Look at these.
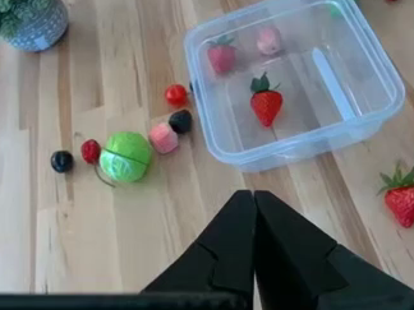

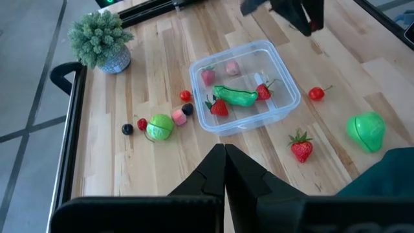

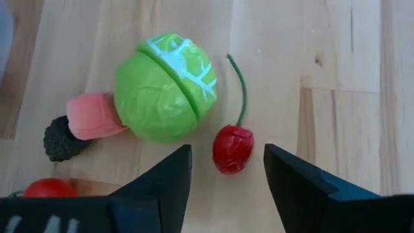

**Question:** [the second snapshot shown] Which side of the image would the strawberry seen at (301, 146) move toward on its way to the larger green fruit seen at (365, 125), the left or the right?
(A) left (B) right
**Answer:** B

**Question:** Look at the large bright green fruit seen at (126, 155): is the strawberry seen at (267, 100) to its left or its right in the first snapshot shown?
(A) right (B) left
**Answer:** A

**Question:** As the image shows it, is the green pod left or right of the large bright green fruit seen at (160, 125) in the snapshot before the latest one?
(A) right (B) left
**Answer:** A

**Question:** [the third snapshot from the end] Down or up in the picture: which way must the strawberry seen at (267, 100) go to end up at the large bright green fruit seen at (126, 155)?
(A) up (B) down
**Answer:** B

